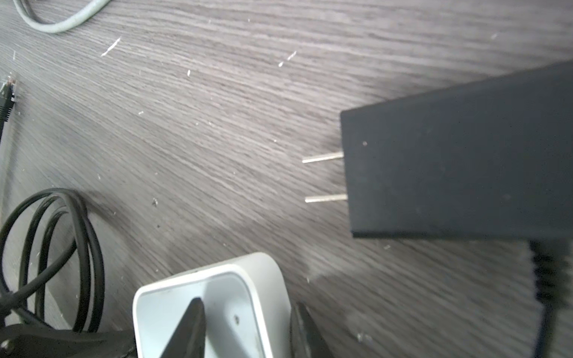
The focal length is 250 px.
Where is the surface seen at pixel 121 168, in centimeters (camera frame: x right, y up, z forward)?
(-10.8, 0.7, 15.2)

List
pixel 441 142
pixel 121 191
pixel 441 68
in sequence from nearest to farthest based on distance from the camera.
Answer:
pixel 441 142 < pixel 441 68 < pixel 121 191

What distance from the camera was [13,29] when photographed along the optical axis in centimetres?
23.7

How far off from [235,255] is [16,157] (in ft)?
0.89

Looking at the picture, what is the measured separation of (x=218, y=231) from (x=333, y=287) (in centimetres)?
5.7

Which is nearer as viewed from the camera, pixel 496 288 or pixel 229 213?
pixel 496 288

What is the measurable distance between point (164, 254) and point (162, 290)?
0.03 m

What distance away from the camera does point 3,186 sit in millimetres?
230

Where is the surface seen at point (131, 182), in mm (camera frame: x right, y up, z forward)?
(-98, -2, 148)

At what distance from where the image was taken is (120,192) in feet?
0.49

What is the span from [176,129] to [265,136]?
0.187 feet

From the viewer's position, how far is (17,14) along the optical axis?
0.23 meters

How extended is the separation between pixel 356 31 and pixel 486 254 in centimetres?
8.2

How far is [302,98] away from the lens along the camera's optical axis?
10.6cm

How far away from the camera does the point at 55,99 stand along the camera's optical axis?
19.1cm

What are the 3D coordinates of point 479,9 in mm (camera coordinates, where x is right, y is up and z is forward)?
(59, 49, 85)

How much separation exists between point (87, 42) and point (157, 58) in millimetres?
87

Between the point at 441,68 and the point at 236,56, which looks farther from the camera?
the point at 236,56

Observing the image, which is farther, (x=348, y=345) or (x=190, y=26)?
(x=190, y=26)

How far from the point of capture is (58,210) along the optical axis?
0.17 metres

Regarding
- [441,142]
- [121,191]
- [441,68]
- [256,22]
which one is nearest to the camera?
[441,142]

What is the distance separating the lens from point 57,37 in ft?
0.64

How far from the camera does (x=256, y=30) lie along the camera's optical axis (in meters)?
0.12
